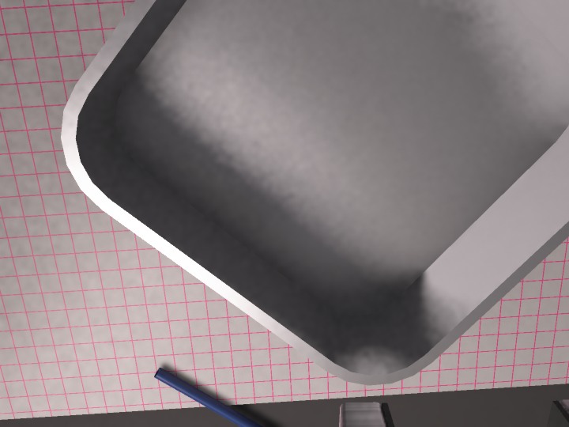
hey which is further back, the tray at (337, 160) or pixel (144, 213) The farther one is the tray at (337, 160).
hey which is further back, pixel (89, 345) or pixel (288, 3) The farther one is pixel (89, 345).
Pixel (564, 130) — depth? Maybe 220 mm.
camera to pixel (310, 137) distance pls Its depth is about 218 mm.
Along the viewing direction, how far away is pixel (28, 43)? 205 mm from the camera.
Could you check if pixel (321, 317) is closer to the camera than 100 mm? No
